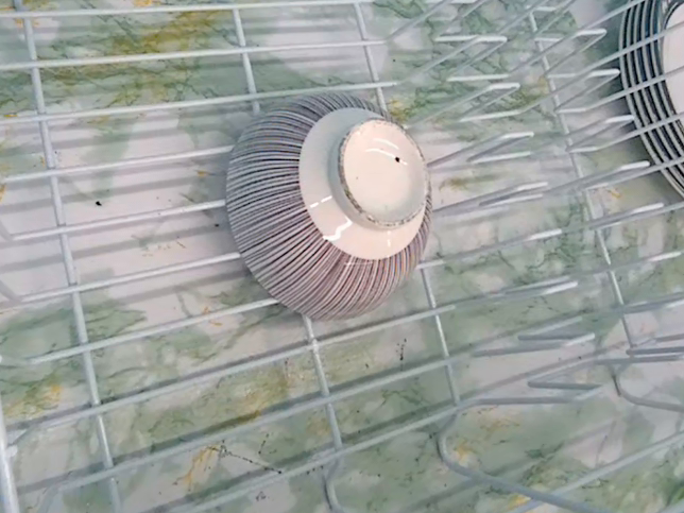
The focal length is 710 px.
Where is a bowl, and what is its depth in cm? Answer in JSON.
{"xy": [330, 195], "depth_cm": 32.6}
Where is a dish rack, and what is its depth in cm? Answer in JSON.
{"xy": [267, 479], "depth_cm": 35.7}
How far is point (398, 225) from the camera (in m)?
0.328
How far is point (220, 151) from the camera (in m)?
0.389
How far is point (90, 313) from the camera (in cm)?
34.4
